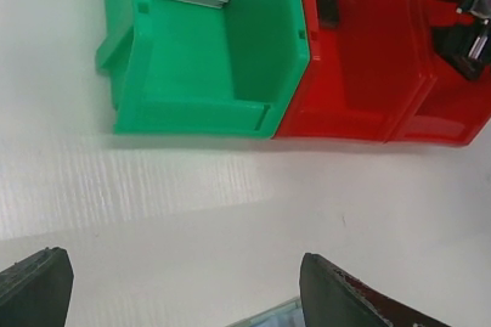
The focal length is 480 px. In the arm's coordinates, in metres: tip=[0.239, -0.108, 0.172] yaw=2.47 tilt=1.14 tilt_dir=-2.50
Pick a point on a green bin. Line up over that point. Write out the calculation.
Green bin: pixel (191, 68)
Where the gripper would land: (65, 275)
Error right in the image: about 0.083 m
Error up in the image: about 0.154 m
Image right, in the arm's axes = (cos(yaw), sin(yaw)) = (cos(2.47), sin(2.47)) = (-0.783, 0.622)
Image up, in the arm's axes = (-sin(yaw), cos(yaw)) = (-0.622, -0.783)
Move = error right * image right + error up * image up = 0.083 * (-0.783, 0.622) + 0.154 * (-0.622, -0.783) = (-0.161, -0.069) m
Target = tip + move = (0.239, -0.108) + (-0.161, -0.069) = (0.078, -0.177) m
Length of the move = sqrt((-0.161)^2 + (-0.069)^2) = 0.175 m
Already lined up (within 0.02 m)? 0.175 >= 0.02, so no
